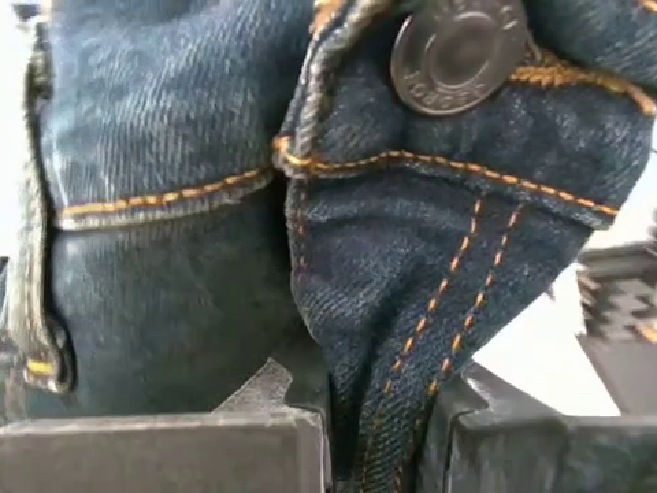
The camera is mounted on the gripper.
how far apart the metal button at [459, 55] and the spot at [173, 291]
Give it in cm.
6.3 centimetres.
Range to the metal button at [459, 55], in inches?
2.6 inches.
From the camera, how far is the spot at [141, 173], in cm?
7.2 centimetres.
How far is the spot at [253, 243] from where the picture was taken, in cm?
8.2 centimetres.
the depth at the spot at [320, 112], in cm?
6.9 centimetres.
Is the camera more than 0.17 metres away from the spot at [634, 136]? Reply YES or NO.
NO.
